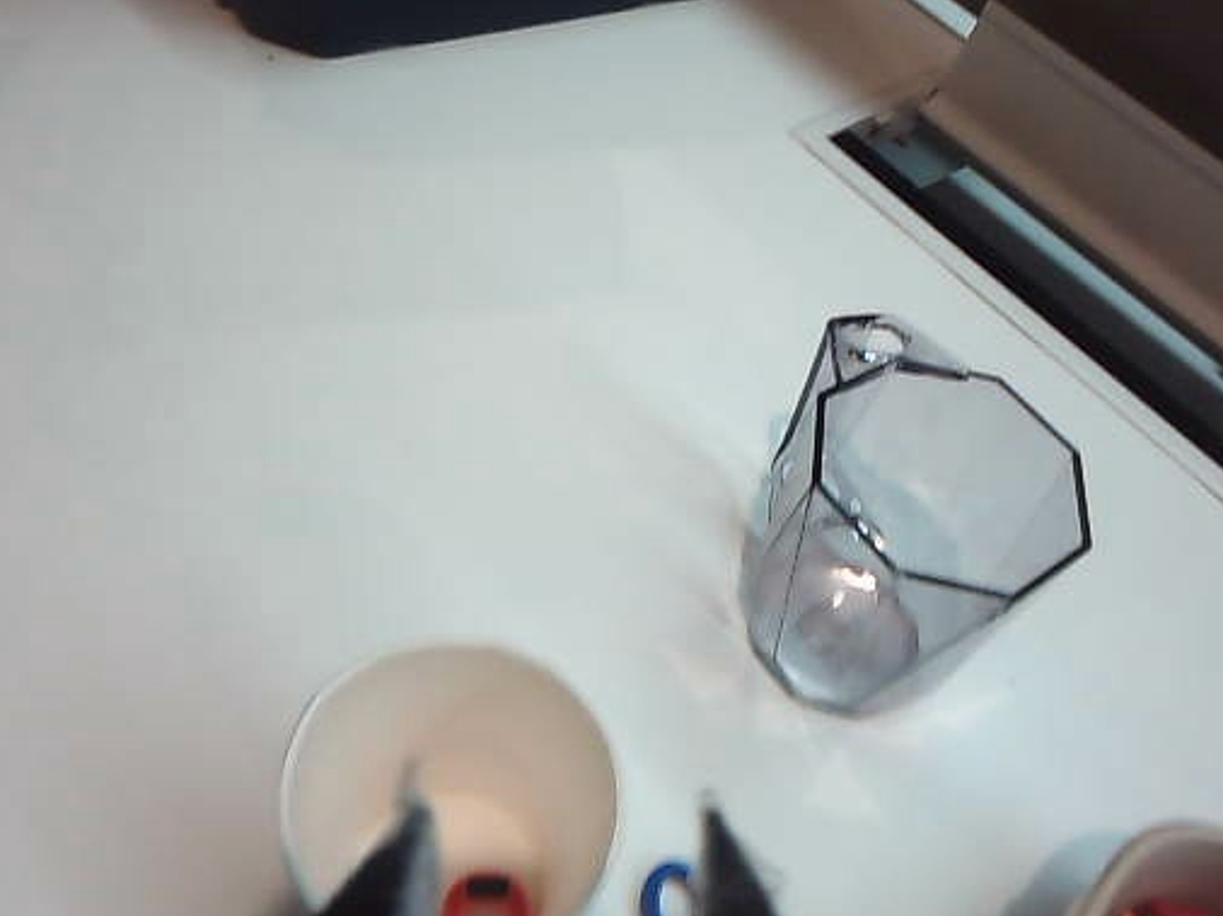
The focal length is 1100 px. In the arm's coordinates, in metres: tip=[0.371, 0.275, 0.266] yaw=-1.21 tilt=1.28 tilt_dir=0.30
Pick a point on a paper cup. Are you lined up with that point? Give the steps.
Paper cup: at (506, 750)
Spot straight below the gripper: below the picture
Offset right in the picture ≈ 0.004 m
Offset up in the picture ≈ 0.086 m
Picture right, in the arm's axes = (cos(yaw), sin(yaw)) = (cos(-1.21), sin(-1.21)) = (0.353, -0.936)
Picture up, in the arm's axes = (-sin(yaw), cos(yaw)) = (0.936, 0.353)
Move = offset right · picture right + offset up · picture up = 0.004 · (0.353, -0.936) + 0.086 · (0.936, 0.353) = (0.082, 0.027) m
New position = tip + move = (0.371, 0.275) + (0.082, 0.027) = (0.453, 0.302) m
Distance to move = √(0.082² + 0.027²) = 0.086 m
Lined up (within 0.02 m)? 0.086 ≥ 0.02, so no
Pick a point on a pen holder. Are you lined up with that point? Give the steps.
Pen holder: at (924, 496)
Spot straight below the gripper: below the picture
Offset right in the picture ≈ 0.126 m
Offset up in the picture ≈ 0.179 m
Picture right, in the arm's axes = (cos(yaw), sin(yaw)) = (cos(-1.21), sin(-1.21)) = (0.353, -0.936)
Picture up, in the arm's axes = (-sin(yaw), cos(yaw)) = (0.936, 0.353)
Move = offset right · picture right + offset up · picture up = 0.126 · (0.353, -0.936) + 0.179 · (0.936, 0.353) = (0.212, -0.055) m
New position = tip + move = (0.371, 0.275) + (0.212, -0.055) = (0.583, 0.220) m
Distance to move = √(0.212² + (-0.055)²) = 0.219 m
Lined up (within 0.02 m)? 0.219 ≥ 0.02, so no
